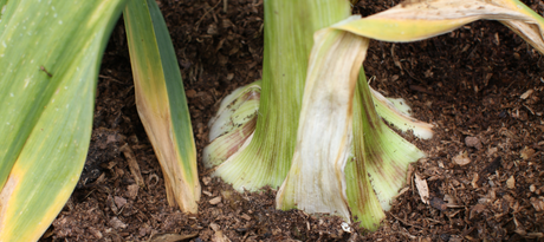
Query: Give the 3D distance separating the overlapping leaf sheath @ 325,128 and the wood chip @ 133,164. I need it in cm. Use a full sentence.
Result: Between the overlapping leaf sheath @ 325,128 and the wood chip @ 133,164, the distance is 12.2 cm.
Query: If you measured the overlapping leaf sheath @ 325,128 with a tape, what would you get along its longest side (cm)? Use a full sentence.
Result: Along its longest axis, the overlapping leaf sheath @ 325,128 measures 8.0 cm.
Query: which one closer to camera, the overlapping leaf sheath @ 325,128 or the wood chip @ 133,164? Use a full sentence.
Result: For the overlapping leaf sheath @ 325,128 versus the wood chip @ 133,164, closer to the camera is the overlapping leaf sheath.
